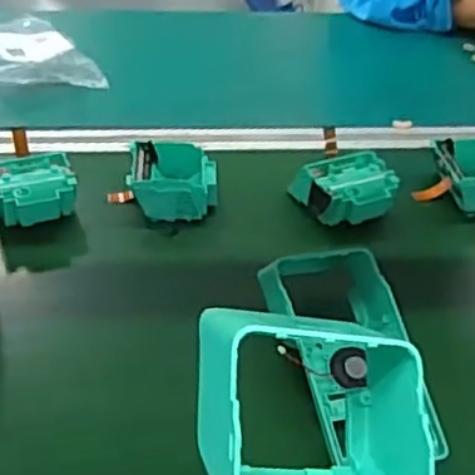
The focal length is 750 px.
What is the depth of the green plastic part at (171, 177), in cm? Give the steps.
Edge pixels: (125, 181), (217, 181)
Actual span ~ 8.5 cm
Span in the image = 217 - 125 = 92 px
Depth = focal length * actual span / span in the image = 750 * 8.5 / 92 = 69.3 cm
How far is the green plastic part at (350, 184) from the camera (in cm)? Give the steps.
Edge pixels: (291, 198), (398, 177)
Actual span ~ 9.9 cm
Span in the image = sqrt((398 - 291)**2 + (198 - 177)**2) = 109 px
Depth = focal length * actual span / span in the image = 750 * 9.9 / 109 = 68.1 cm
